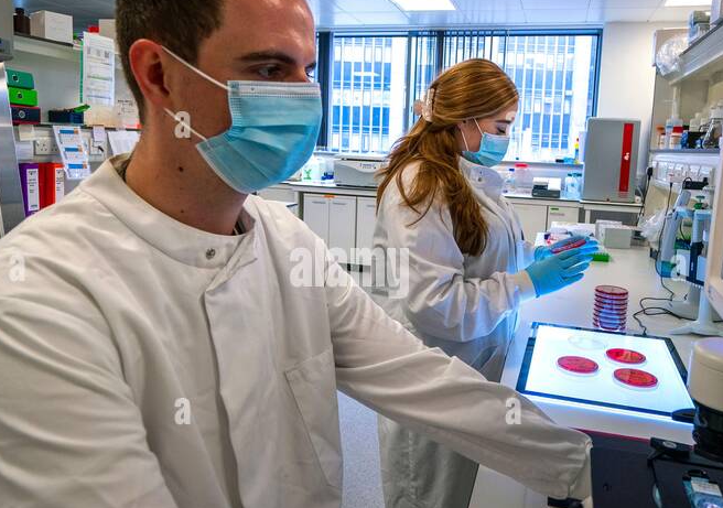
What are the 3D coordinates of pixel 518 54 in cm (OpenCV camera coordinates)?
(180, -226, 816)

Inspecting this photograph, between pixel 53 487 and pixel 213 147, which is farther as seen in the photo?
pixel 213 147

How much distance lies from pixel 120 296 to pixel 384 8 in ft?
22.2

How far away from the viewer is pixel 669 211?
2.72m

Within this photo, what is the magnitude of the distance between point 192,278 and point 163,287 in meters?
0.04

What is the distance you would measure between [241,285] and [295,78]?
312 millimetres

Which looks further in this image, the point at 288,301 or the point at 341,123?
the point at 341,123

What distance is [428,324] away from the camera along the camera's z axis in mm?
1732

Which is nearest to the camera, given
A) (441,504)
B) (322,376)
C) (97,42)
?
(322,376)

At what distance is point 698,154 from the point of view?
2.87 m

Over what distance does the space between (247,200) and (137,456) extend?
0.57 m

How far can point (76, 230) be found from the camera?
0.84 meters

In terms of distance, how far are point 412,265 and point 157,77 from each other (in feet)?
2.92

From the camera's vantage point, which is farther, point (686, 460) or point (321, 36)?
point (321, 36)

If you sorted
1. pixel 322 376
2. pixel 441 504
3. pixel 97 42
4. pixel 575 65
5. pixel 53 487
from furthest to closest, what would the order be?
pixel 575 65 → pixel 97 42 → pixel 441 504 → pixel 322 376 → pixel 53 487

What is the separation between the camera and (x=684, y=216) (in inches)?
91.3

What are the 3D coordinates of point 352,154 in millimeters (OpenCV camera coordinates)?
(-124, -1176, 8455)

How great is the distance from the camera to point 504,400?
40.7 inches

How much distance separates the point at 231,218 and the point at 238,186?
5 centimetres

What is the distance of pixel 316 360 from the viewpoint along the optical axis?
3.43ft

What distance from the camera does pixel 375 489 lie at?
2666mm

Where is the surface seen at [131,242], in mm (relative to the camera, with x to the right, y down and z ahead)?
(-294, -12, 869)

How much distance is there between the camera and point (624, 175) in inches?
205
